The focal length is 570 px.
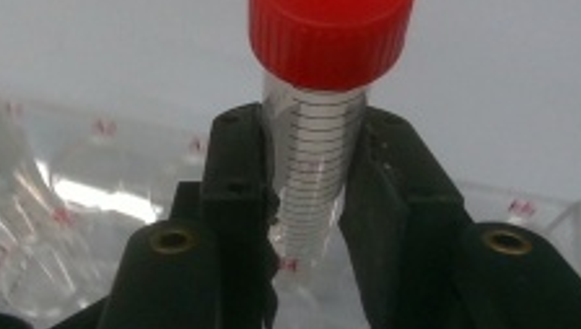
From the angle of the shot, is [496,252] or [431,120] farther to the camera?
[431,120]

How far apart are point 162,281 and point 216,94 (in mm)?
167

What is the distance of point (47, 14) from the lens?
9.44 inches

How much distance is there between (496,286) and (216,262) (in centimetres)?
3.1

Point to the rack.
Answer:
[533, 216]

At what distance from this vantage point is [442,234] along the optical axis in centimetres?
7.4

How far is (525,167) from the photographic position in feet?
0.71

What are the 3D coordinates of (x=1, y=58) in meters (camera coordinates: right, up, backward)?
(-0.121, 0.044, -0.226)

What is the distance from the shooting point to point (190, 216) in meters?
0.08

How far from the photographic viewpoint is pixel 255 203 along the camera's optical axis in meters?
0.07

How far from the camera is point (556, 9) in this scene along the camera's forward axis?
264 millimetres

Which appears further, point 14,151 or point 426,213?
point 14,151

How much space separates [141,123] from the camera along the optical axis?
21.5 centimetres

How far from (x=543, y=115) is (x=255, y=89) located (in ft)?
0.38

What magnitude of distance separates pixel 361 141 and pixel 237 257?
26 mm

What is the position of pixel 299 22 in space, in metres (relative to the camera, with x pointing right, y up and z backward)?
(0.001, 0.014, -0.053)

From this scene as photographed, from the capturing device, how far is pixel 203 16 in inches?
9.68

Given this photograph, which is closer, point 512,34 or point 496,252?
point 496,252
